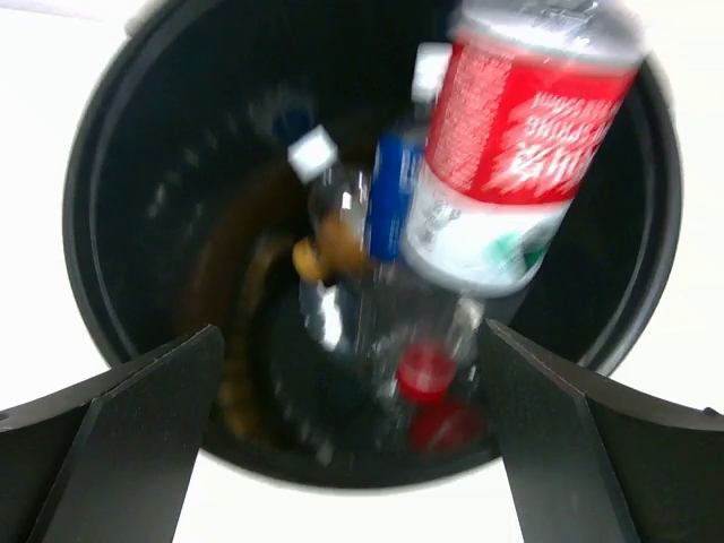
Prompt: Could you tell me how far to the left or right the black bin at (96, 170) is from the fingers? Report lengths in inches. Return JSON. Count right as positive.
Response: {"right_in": -3.9}

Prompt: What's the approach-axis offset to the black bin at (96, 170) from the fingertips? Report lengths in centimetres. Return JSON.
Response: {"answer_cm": 6.2}

